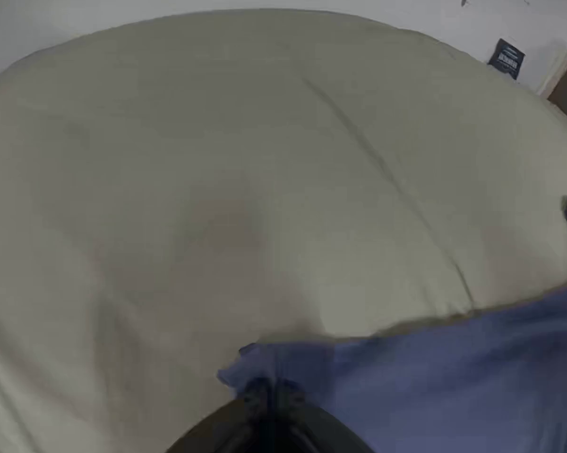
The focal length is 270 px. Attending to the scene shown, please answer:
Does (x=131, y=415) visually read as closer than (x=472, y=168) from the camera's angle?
Yes

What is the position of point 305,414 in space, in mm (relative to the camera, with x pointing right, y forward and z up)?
(8, 73, -61)

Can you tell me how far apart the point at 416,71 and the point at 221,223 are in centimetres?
40.9

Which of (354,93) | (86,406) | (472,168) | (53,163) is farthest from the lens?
(354,93)

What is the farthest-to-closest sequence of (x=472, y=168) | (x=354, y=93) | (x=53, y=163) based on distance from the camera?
(x=354, y=93) → (x=472, y=168) → (x=53, y=163)

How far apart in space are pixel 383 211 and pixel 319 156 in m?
0.062

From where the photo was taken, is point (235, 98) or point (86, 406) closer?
point (86, 406)

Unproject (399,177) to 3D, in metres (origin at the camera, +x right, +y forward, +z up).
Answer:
(0.089, 0.195, 0.040)

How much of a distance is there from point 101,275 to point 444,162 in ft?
0.923

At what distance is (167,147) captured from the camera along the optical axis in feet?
0.614

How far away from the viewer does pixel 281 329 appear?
0.124m

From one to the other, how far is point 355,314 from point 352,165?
111 millimetres

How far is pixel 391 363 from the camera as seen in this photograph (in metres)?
0.125

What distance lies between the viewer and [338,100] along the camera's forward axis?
249 millimetres

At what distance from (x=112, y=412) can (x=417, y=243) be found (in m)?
0.202

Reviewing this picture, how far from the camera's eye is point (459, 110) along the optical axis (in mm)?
300

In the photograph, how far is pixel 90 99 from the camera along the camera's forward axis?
23.4cm

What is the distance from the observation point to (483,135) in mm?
274

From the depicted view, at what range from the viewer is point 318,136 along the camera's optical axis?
0.209 m

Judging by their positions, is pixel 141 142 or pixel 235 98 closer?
pixel 141 142

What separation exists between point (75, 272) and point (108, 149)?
0.108 m

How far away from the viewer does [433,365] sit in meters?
0.128

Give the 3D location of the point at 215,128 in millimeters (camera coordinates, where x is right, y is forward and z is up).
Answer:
(-53, 203, 80)
